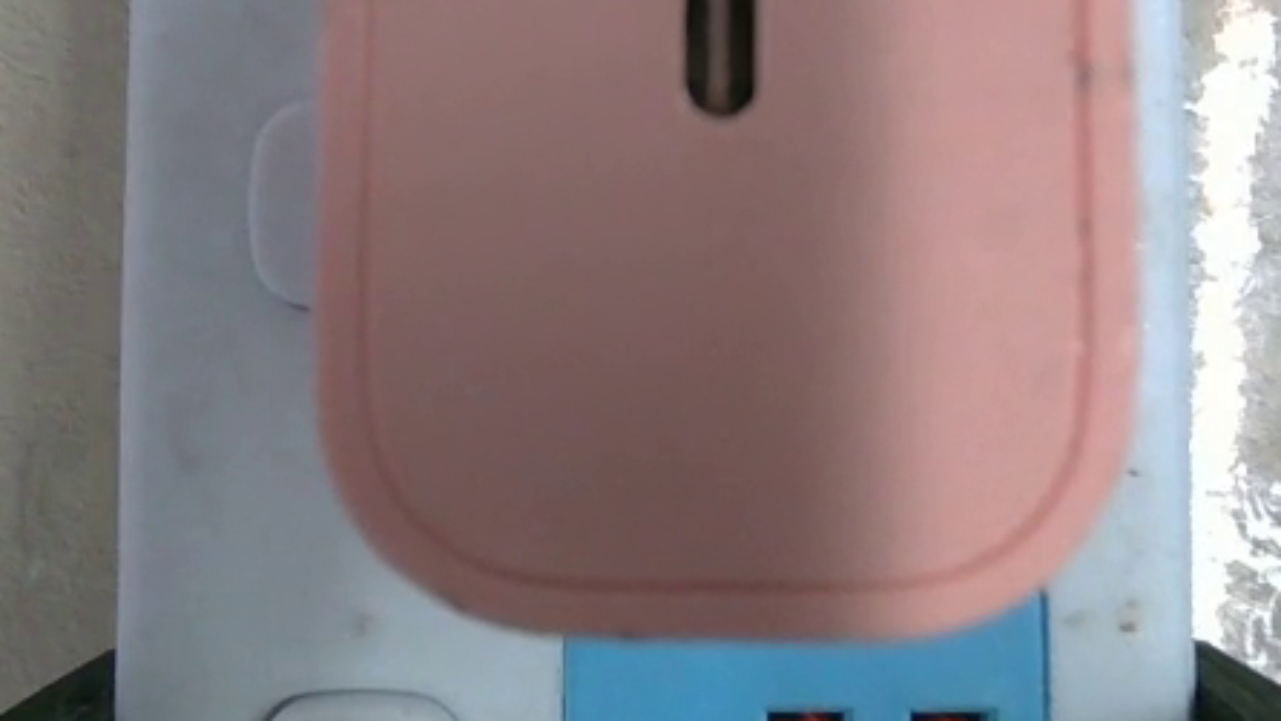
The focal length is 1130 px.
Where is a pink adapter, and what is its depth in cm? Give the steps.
Pixel: (730, 165)
Opposite edges: (323, 132), (1130, 132)
Size in the image = 1130 − 323 = 807 px
Real size ≈ 4.0 cm
Distance = focal length × real size ÷ size in the image = 1130 × 4.0 ÷ 807 = 5.6 cm
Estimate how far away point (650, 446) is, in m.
0.054
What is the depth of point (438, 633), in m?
0.078
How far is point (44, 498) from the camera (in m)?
0.108
